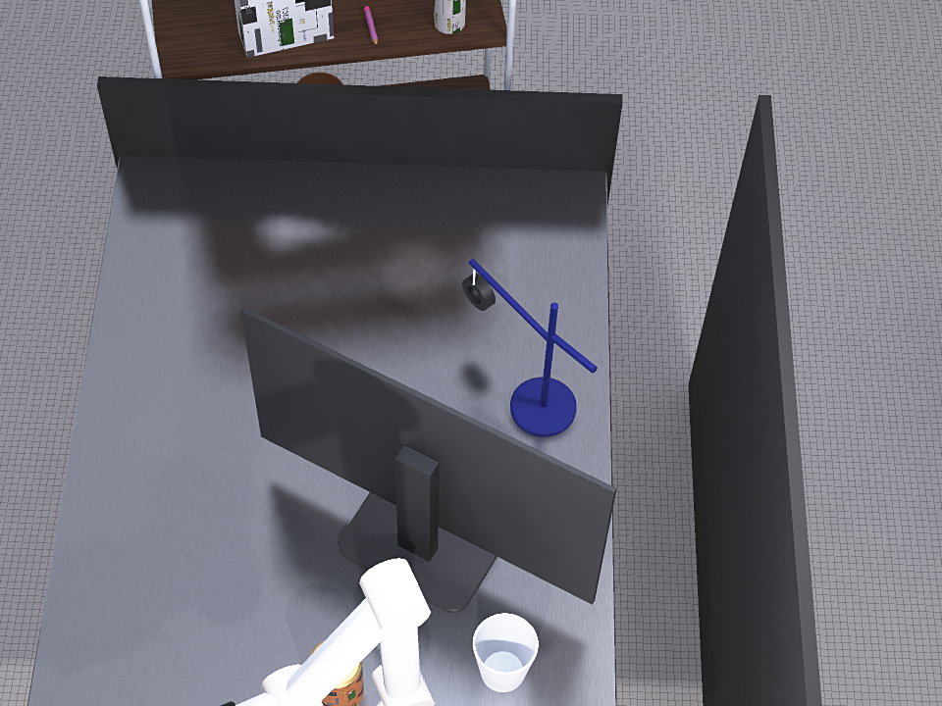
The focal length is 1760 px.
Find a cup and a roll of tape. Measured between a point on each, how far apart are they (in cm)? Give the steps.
Cup: pixel (504, 650), depth ≈ 255.5 cm
Roll of tape: pixel (479, 292), depth ≈ 271.3 cm
Difference across the image ≈ 52.6 cm
Depth difference = 271.3 − 255.5 = 15.8 cm
Total distance = √(difference across the image² + depth difference²) = √(52.6² + 15.8²) = 54.9 cm
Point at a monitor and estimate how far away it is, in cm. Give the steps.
Position in the image: (428, 473)
Opposite edges: (258, 416), (597, 582)
Span in the image = √((597 − 258)² + (582 − 416)²) = 377 px
Physical span ≈ 55.7 cm
Distance from the camera = focal length × physical span / span in the image = 1760 × 55.7 / 377 = 260.0 cm
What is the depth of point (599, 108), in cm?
289.3
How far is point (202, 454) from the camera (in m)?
2.724
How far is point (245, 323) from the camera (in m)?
2.380
